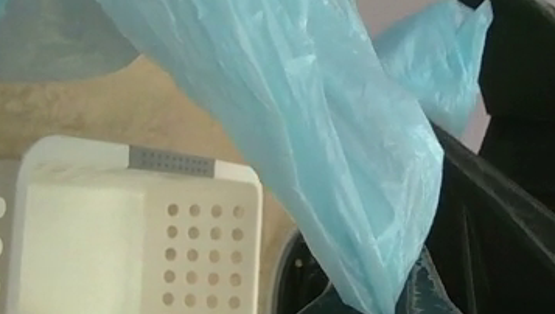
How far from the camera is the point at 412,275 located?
0.371 feet

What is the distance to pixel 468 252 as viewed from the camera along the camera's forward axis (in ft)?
0.650

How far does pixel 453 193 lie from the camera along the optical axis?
0.193 meters

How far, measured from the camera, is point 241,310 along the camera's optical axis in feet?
1.499

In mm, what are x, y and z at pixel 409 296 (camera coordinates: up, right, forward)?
(-22, 21, 104)

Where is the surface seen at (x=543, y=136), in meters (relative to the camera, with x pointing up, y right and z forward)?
(0.008, 0.103, 0.247)

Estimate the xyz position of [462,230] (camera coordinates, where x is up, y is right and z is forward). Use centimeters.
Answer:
(-2.2, 5.6, 19.6)

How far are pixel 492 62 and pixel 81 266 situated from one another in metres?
0.284

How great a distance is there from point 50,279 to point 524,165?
0.908ft

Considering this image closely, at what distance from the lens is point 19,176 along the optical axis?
0.896 ft

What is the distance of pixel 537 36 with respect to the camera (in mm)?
230

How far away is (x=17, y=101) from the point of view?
15.28 inches

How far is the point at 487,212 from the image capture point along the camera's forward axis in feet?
0.623

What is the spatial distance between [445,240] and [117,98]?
1.013 feet

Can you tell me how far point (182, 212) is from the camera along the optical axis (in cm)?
47.6
